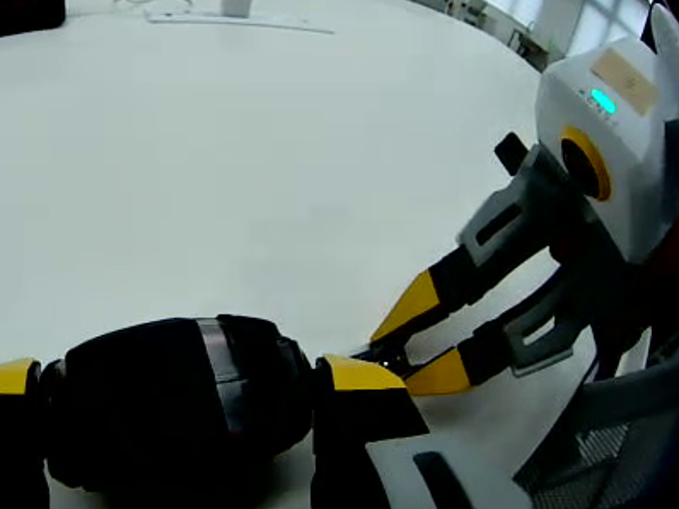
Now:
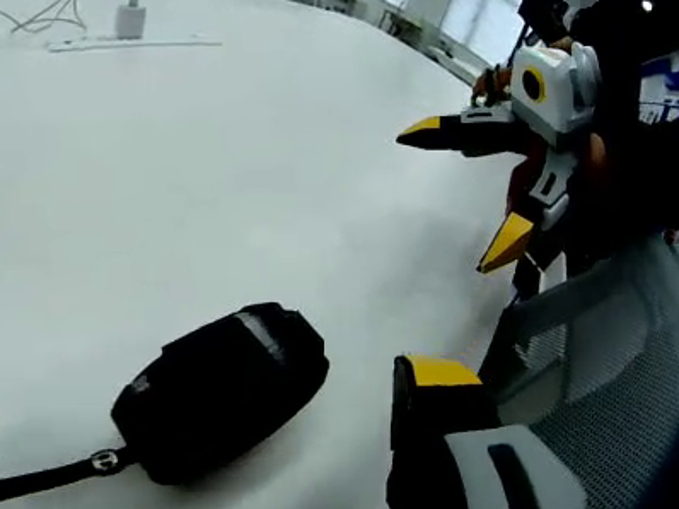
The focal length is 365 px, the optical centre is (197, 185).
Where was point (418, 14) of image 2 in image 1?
[546, 37]
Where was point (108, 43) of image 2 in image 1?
[211, 19]
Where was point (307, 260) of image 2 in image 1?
[367, 276]
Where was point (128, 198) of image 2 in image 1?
[183, 172]
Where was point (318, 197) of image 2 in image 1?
[401, 206]
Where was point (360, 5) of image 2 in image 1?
[490, 21]
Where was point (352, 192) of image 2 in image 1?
[442, 207]
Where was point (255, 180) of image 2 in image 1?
[332, 174]
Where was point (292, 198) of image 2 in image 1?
[370, 202]
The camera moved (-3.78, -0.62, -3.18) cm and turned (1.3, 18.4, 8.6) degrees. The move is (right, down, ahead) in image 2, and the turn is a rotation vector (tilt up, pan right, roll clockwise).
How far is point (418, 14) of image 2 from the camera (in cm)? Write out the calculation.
Match in image 1: (546, 37)
Lens distortion: too large to triangulate
Depth by eye ≈ 415.0 cm
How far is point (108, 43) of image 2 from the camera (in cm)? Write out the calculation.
Match in image 1: (211, 19)
Lens distortion: too large to triangulate
Depth by eye ≈ 48.9 cm
